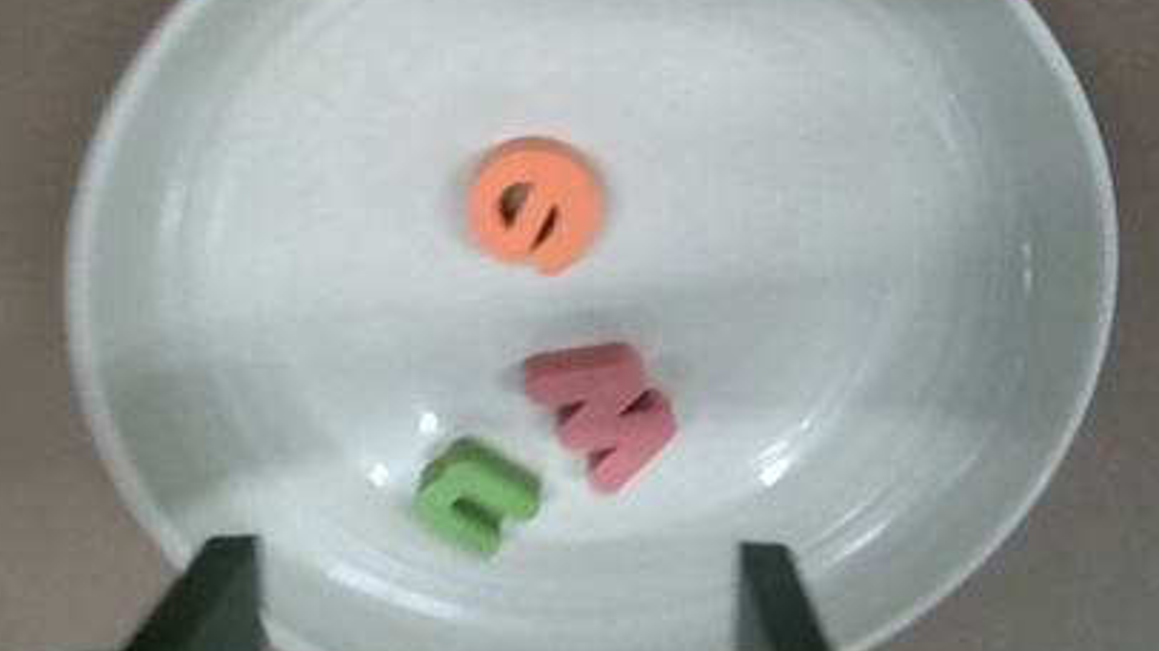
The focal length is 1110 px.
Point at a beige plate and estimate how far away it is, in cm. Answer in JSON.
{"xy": [229, 44], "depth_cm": 19.3}
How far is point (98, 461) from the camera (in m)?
0.249
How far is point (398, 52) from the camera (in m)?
0.206
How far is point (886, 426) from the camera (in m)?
0.241
